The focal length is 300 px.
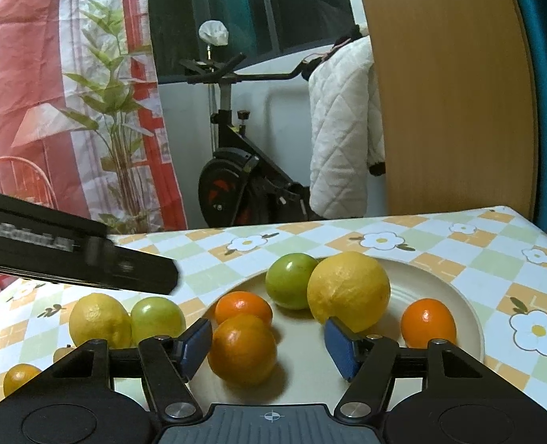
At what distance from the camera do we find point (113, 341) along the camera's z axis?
0.188 m

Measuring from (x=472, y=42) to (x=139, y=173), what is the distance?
109.7 centimetres

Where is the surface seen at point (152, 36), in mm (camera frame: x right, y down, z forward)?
(-713, -1144, 1431)

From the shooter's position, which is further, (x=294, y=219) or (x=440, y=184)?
(x=294, y=219)

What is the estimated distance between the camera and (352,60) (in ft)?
2.155

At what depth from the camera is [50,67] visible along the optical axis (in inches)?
27.67

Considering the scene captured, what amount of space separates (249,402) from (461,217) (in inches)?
15.47

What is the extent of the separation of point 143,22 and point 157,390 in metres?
1.325

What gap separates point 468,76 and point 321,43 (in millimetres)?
952

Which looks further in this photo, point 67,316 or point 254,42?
point 254,42

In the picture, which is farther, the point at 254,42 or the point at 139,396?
the point at 254,42

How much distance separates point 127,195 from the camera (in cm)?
101.6

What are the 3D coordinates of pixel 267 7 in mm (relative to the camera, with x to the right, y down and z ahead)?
(-29, -1174, 1308)

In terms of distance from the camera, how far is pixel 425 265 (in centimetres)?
27.5

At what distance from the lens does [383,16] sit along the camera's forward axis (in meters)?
0.444

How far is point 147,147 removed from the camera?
1055mm

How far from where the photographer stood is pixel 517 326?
0.162 metres
